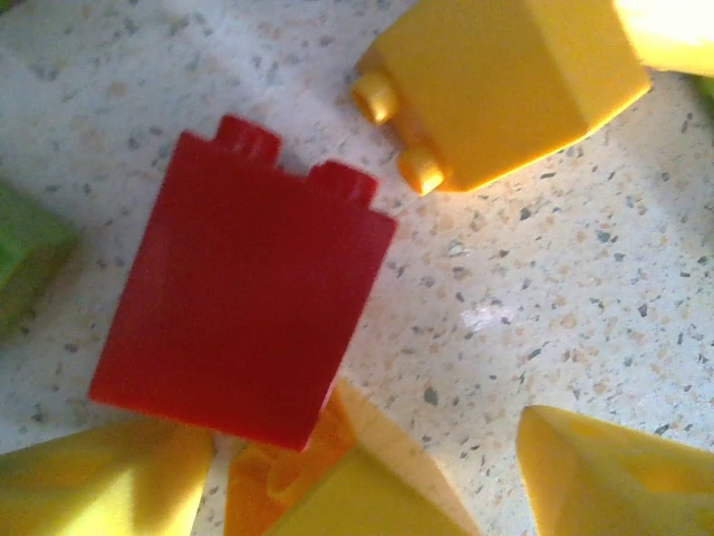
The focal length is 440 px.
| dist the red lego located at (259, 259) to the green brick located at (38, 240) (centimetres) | 3.6 |
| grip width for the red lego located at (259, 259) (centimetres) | 3.1 |
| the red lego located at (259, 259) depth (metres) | 0.059 |
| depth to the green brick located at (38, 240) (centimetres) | 6.5 |
